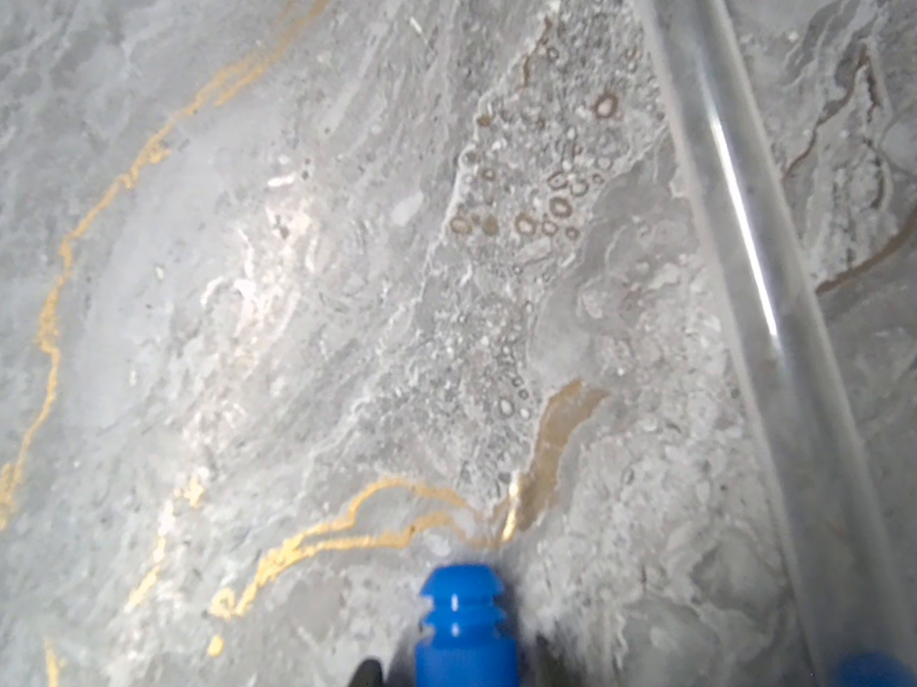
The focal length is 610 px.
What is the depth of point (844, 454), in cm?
10.3
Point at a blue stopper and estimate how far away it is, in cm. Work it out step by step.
Position in the image: (466, 668)
Opposite edges: (414, 649), (518, 646)
Apparent size = √((518 − 414)² + (649 − 646)²) = 104 px
Actual size ≈ 1.6 cm
Distance = focal length × actual size ÷ apparent size = 610 × 1.6 ÷ 104 = 9.4 cm
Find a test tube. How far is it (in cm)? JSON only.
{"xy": [748, 272], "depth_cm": 10.8}
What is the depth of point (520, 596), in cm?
10.1
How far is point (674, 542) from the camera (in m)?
0.102
